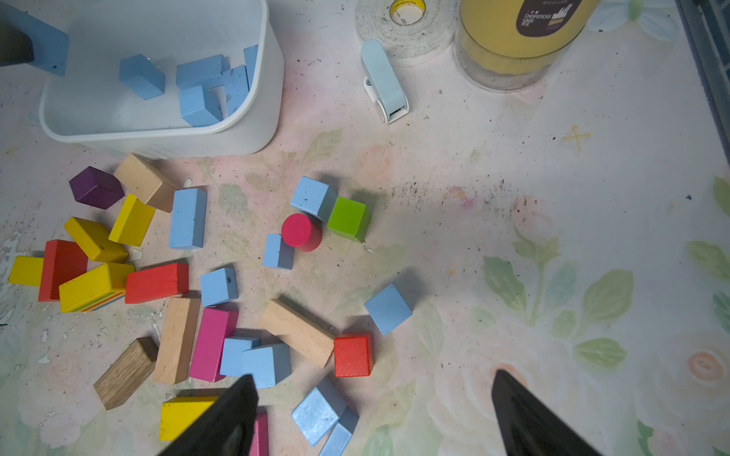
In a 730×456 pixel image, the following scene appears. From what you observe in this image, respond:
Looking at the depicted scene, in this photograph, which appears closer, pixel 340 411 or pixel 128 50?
pixel 340 411

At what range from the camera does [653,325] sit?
8.46 inches

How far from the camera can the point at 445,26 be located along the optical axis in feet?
0.945

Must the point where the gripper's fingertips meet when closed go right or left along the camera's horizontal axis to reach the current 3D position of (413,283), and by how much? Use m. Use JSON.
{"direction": "right", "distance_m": 0.042}

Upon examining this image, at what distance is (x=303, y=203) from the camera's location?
0.805 ft

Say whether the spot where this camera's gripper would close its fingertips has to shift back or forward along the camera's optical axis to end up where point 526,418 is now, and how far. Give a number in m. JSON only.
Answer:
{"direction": "back", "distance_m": 0.023}

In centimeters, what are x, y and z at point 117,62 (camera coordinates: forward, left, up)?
(32.1, 31.5, 20.3)

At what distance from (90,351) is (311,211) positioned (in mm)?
288

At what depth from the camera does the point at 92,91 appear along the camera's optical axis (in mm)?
306

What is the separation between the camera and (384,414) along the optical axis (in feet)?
0.748

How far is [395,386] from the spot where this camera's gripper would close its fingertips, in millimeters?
157

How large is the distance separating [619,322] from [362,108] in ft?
1.018

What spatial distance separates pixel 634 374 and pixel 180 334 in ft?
1.335

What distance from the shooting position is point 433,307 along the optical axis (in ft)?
0.787

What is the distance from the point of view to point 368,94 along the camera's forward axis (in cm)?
29.5

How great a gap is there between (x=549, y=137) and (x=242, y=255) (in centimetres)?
33.7

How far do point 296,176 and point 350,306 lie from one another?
14.5cm

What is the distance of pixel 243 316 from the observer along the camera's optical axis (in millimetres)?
262

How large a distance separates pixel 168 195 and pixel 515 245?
1.208ft

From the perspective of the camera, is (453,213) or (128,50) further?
(128,50)

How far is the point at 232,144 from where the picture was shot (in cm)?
26.5

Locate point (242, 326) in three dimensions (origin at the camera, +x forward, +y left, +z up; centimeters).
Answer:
(26.1, 12.9, -8.5)

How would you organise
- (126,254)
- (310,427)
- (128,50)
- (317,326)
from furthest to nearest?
(128,50), (126,254), (317,326), (310,427)

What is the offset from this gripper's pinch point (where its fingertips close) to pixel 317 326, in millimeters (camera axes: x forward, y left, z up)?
(151, 50, -30)

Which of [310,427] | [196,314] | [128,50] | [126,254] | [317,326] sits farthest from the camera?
[128,50]

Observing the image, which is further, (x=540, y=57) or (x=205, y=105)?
(x=205, y=105)

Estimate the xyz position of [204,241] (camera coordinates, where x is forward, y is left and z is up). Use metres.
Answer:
(0.286, 0.183, -0.006)
